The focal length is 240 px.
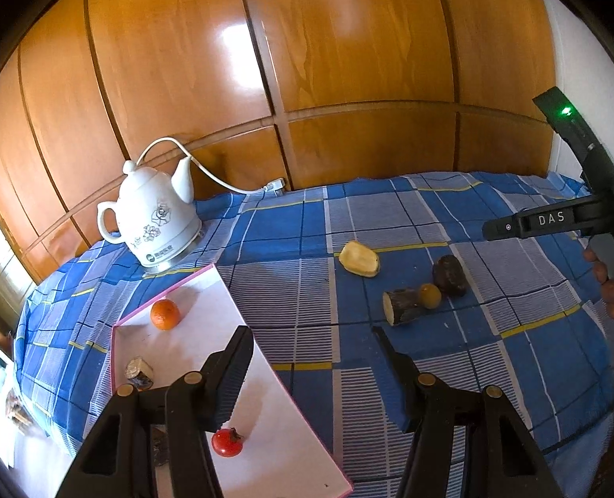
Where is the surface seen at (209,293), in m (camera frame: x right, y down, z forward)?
(-0.129, 0.058, 0.299)

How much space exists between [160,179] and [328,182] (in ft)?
1.11

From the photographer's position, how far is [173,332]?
0.26 metres

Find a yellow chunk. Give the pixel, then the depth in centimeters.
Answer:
(359, 259), 27.6 centimeters

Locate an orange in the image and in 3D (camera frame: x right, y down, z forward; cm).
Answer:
[165,314], at (-17.2, 7.6, 24.9)

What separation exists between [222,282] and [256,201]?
0.835ft

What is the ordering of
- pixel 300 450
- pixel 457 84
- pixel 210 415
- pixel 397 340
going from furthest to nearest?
pixel 457 84
pixel 397 340
pixel 300 450
pixel 210 415

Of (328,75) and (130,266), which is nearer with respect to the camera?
(328,75)

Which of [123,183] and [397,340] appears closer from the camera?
[397,340]

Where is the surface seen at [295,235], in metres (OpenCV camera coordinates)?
(-0.017, -0.020, 0.369)

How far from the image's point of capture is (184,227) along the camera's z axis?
381mm

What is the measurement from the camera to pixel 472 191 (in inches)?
15.21

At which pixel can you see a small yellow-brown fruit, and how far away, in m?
[430, 296], 0.222 m

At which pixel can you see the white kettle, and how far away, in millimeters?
[153, 221], 331 millimeters

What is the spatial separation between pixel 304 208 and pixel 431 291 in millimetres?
273

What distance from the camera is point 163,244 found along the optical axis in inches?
14.07

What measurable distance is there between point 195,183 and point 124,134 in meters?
0.23

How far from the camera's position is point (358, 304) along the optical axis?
0.26 meters

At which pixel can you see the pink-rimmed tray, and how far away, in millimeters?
(206, 320), 264 millimeters

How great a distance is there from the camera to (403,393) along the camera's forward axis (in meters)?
0.07

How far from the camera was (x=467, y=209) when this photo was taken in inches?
13.84

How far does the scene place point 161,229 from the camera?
345 millimetres
